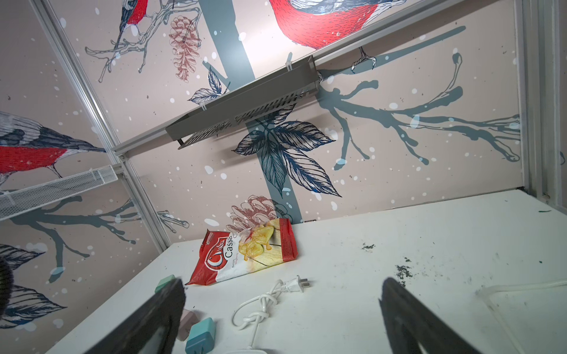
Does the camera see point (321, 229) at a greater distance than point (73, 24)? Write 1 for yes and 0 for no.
0

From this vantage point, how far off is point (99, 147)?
746 millimeters.

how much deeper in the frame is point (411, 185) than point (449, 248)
176 millimeters.

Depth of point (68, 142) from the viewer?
671 millimeters.

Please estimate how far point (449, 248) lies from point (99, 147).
1089 millimeters.

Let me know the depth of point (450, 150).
496 millimeters.

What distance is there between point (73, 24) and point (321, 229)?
1056 millimeters.

